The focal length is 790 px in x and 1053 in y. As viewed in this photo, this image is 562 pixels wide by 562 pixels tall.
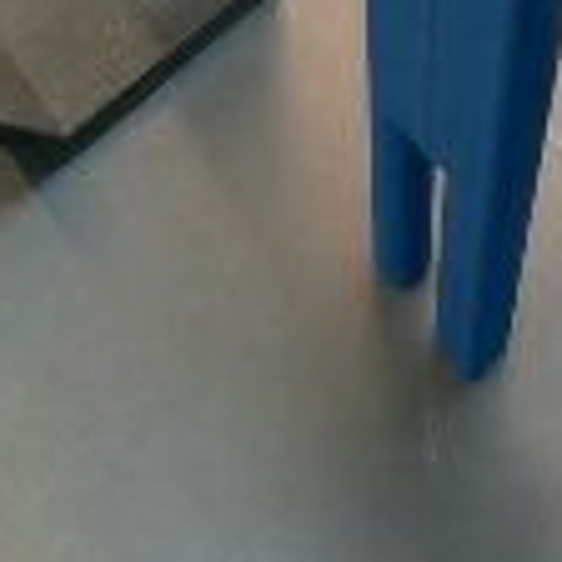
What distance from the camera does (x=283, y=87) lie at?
0.764 feet

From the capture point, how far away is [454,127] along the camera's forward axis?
5.48 inches

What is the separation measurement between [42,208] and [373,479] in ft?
0.35

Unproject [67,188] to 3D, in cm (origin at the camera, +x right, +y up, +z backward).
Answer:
(-5.8, 2.0, -22.8)

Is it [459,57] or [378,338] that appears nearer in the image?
[459,57]

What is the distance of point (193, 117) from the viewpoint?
0.23 m

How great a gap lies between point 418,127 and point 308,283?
0.06m

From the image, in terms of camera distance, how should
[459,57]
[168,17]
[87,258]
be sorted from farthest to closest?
[168,17], [87,258], [459,57]

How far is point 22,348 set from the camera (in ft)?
0.68

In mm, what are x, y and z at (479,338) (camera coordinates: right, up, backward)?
(45, -10, -174)

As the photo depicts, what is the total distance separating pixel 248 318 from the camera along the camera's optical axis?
203 mm

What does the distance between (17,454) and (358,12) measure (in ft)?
0.44

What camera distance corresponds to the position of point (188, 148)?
228 mm

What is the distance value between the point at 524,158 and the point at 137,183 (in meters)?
0.12

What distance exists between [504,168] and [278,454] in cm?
7.9

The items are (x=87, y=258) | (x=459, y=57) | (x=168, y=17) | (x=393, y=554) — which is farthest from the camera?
(x=168, y=17)

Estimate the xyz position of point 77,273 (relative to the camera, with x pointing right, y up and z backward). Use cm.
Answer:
(-5.2, 0.2, -21.5)

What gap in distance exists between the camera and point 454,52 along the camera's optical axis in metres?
0.13

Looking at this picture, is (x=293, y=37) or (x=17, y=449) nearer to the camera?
(x=17, y=449)

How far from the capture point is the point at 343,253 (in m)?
0.21

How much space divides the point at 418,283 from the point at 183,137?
0.08 m

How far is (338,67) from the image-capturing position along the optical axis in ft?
0.77

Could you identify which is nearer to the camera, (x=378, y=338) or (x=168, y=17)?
(x=378, y=338)
